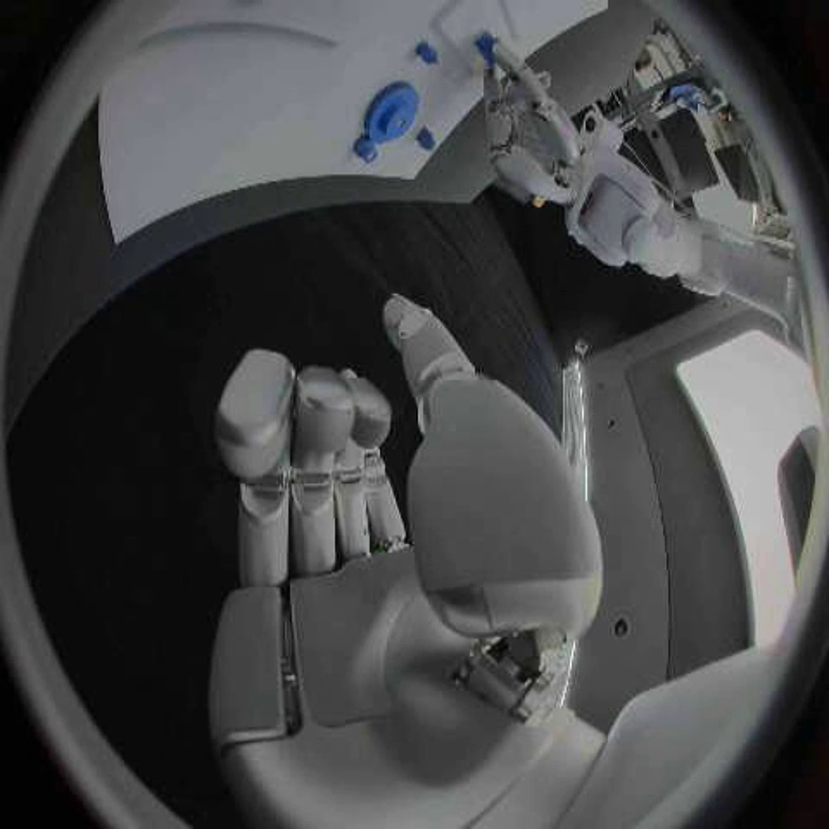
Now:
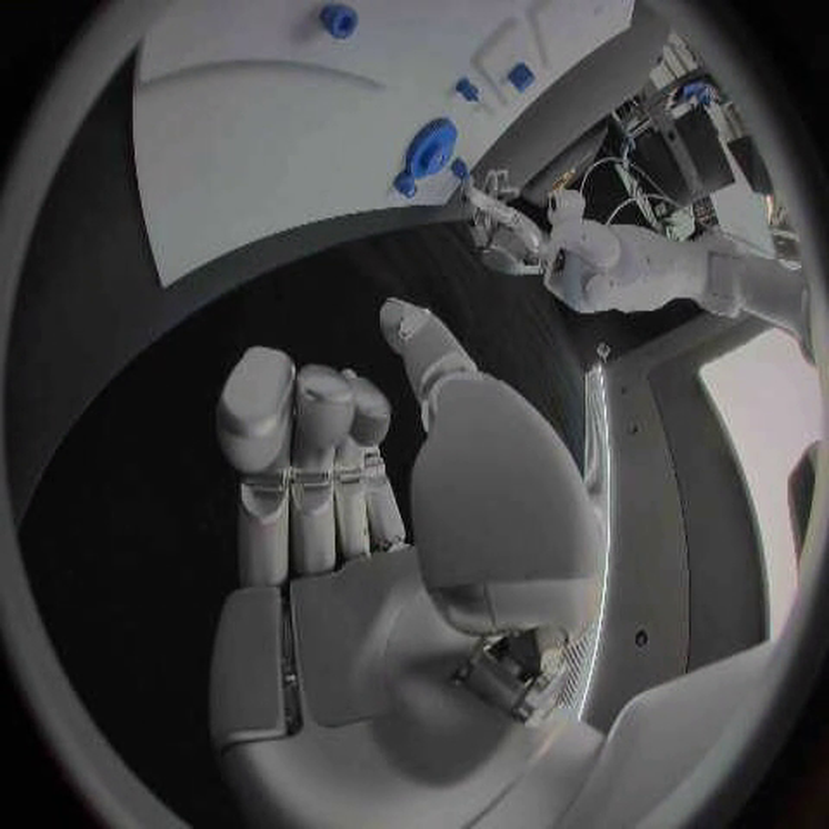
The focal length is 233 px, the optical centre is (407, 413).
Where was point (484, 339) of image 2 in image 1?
[460, 328]
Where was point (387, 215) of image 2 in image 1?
[350, 183]
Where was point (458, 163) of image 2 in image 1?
[424, 133]
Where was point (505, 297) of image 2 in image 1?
[483, 289]
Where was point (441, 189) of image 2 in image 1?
[406, 159]
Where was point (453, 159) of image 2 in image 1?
[417, 127]
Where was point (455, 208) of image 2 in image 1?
[424, 184]
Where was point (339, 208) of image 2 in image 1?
[294, 169]
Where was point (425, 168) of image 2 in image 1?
[385, 131]
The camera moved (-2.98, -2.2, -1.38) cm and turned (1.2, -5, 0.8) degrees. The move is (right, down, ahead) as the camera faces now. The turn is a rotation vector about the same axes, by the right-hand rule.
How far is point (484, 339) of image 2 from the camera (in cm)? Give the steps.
Same point in image 1: (460, 328)
Lens distortion: too large to triangulate
Depth by eye: about 113.6 cm
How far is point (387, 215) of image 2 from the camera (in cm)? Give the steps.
Same point in image 1: (350, 183)
Lens distortion: too large to triangulate
Depth by eye: about 26.4 cm
